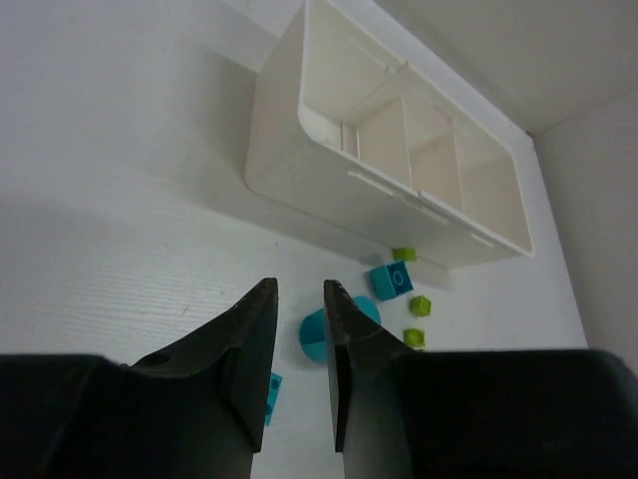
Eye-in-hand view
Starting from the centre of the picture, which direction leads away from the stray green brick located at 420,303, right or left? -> Left.
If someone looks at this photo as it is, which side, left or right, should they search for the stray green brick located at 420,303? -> Right.
